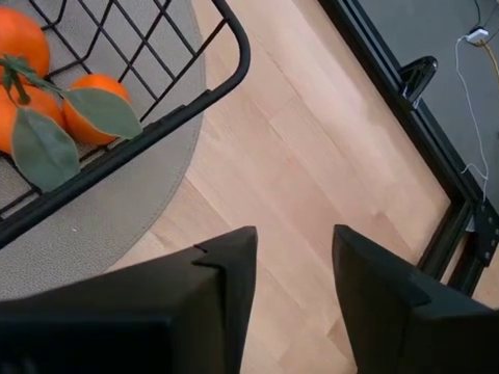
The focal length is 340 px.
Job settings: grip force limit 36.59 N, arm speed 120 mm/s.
Input: Tell me whether the oranges near 9,42 is left or right of the end effector.
Output: left
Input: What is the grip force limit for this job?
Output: 36.59 N
Input: wrist camera vertical offset from the gripper axis to the oranges near 9,42
Output: 68 mm up
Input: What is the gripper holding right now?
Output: Nothing, it is empty
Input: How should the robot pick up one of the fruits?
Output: Grip it gently around its round body so that it isn't squashed and the leaves aren't pulled off.
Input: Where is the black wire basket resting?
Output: It is on a round grey mat.
